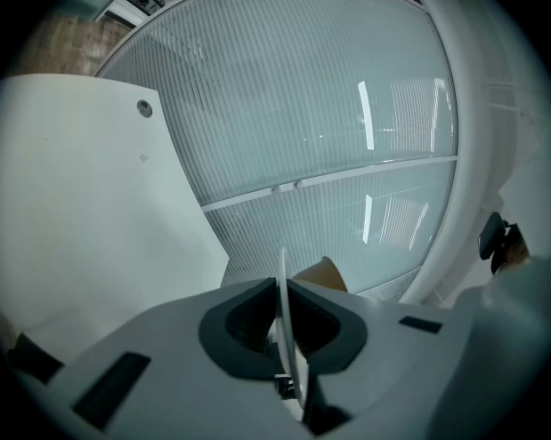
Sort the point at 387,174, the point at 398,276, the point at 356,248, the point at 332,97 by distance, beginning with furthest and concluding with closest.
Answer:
the point at 398,276, the point at 356,248, the point at 387,174, the point at 332,97

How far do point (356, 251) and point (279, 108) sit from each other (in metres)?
0.903

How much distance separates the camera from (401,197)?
615mm

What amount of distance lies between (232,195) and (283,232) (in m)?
0.317

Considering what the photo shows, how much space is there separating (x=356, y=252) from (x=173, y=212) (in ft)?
3.270

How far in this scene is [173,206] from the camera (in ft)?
1.233

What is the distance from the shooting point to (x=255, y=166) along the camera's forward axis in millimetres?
538

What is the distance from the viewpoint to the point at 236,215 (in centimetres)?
64.4

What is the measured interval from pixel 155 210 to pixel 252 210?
1.310 feet

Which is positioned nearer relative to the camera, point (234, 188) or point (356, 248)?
point (234, 188)

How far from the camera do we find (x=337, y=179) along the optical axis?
1.786 ft

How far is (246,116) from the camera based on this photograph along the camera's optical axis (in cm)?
43.4

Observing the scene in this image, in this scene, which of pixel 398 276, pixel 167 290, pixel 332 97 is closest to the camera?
pixel 167 290

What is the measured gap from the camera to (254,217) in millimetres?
652

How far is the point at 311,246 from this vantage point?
75.8cm

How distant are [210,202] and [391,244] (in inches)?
47.46

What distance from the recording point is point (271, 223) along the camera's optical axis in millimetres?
673

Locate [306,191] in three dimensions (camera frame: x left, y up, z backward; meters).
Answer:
(-0.142, 0.130, -0.595)

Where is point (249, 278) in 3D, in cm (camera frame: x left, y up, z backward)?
(17.8, -40.5, -87.6)

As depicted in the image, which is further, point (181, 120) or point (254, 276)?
point (254, 276)

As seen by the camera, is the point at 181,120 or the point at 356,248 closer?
the point at 181,120

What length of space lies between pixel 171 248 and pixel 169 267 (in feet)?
0.182

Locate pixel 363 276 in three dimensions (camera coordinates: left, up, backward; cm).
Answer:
(-72.8, -47.0, -94.7)
